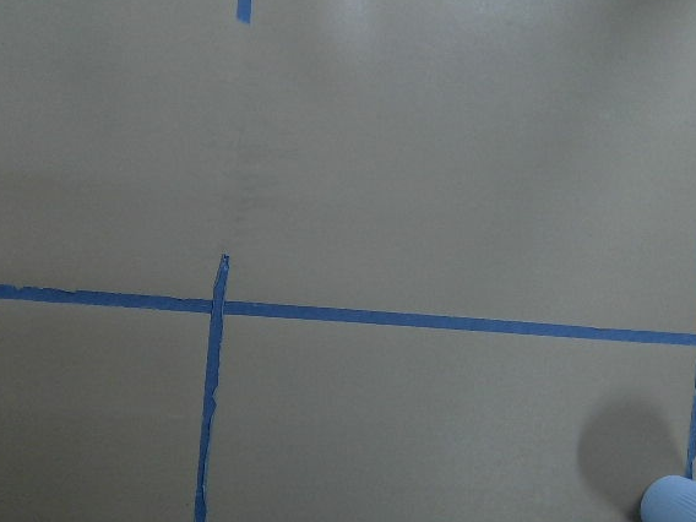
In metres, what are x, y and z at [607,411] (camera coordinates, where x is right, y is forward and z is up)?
(0.213, 0.464, -0.123)

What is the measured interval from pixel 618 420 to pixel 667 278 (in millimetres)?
125

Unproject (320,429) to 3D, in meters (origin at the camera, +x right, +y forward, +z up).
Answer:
(-0.021, 0.428, -0.127)

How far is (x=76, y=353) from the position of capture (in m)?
0.402

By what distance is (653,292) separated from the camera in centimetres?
46.9

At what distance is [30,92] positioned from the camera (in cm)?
39.4

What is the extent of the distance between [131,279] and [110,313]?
0.027m

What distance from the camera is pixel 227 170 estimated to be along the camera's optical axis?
1.360ft

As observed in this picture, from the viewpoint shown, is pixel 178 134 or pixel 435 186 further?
pixel 435 186

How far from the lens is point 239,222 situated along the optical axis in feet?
1.367

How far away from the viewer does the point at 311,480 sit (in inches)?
16.86

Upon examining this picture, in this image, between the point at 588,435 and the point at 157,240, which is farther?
the point at 588,435

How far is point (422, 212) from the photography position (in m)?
0.437

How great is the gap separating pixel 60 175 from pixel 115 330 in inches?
4.48

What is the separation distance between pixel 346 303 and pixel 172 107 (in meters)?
0.189

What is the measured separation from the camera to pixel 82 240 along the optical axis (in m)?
0.401

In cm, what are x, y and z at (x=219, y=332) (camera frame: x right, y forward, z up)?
(-9.3, 41.6, -5.2)

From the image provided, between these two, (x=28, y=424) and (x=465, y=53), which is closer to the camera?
(x=28, y=424)

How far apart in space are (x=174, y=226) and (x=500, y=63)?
0.278m

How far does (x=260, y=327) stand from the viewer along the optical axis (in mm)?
420

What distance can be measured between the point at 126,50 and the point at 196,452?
0.291 m
